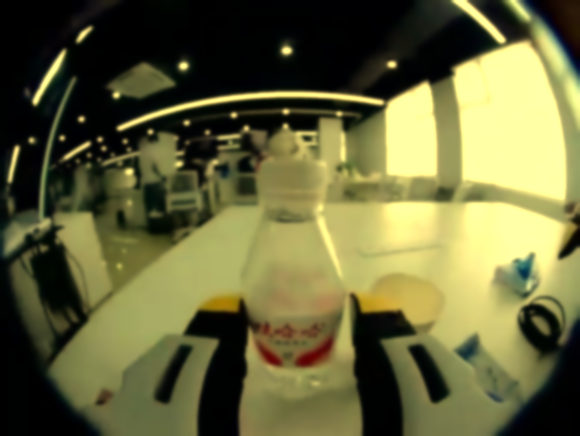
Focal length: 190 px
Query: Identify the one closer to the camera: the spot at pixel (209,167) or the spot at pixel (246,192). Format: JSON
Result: {"answer": "spot at pixel (246,192)"}
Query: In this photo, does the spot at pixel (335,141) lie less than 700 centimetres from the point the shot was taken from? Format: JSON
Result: {"answer": true}
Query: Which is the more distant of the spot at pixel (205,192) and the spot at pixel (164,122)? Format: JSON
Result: {"answer": "spot at pixel (164,122)"}
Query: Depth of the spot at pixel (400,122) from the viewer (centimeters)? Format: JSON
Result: {"answer_cm": 343}
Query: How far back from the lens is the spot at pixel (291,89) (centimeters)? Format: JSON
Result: {"answer_cm": 356}
